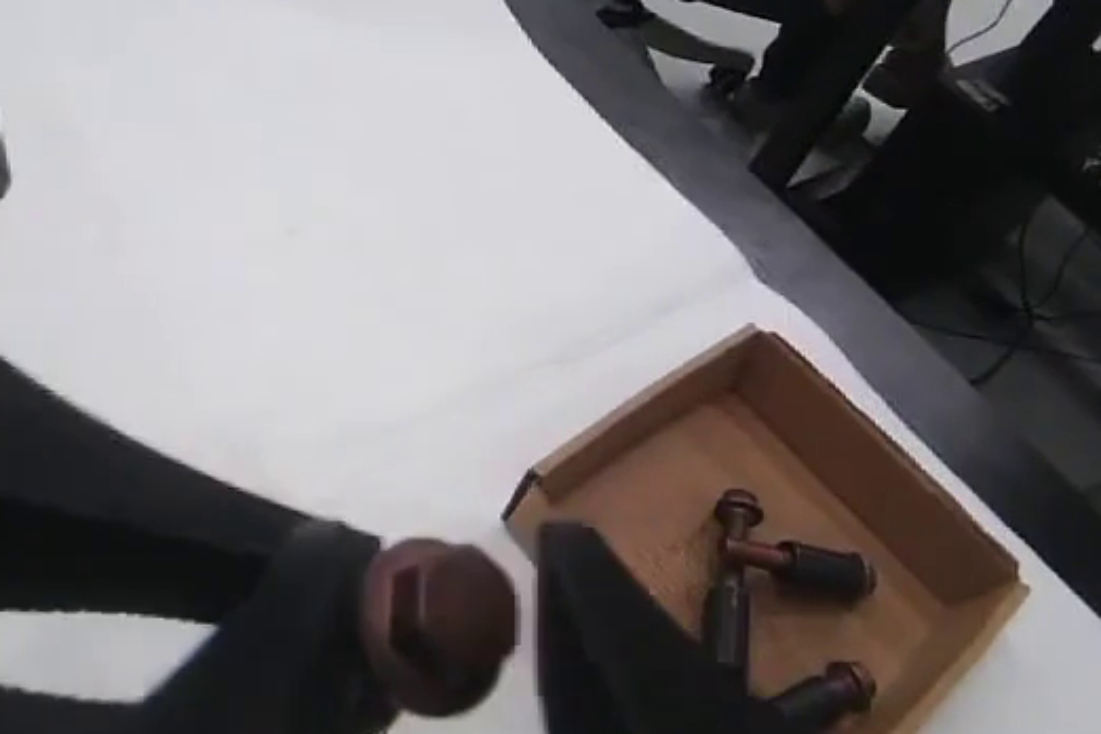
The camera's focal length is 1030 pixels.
Query: Between the cardboard box at column 903, row 473 and the bolt at column 437, row 623, which is nearer the lens?
Result: the bolt
Query: Would you mind estimating how wide the bolt at column 437, row 623 is?
Result: about 1.8 centimetres
